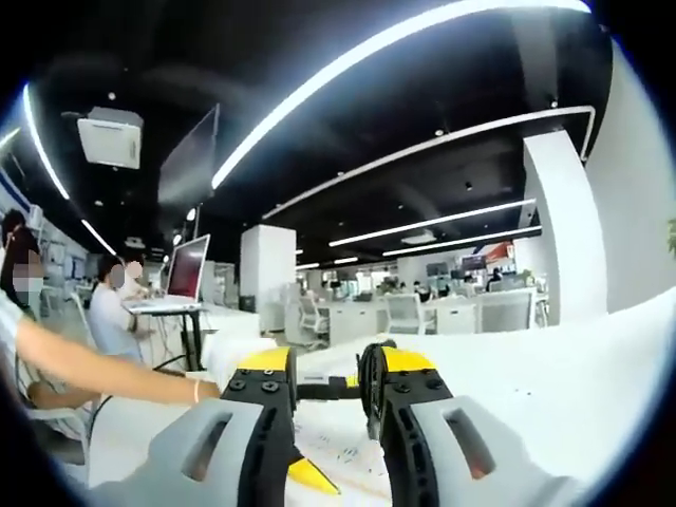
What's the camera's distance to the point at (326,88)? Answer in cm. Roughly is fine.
180 cm
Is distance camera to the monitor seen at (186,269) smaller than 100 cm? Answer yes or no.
yes
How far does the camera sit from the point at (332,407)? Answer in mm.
358 mm
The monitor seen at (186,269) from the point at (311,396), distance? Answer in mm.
729 mm
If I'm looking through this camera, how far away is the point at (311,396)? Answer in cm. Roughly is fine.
23 cm
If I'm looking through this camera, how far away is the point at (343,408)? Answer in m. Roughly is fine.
0.35 m
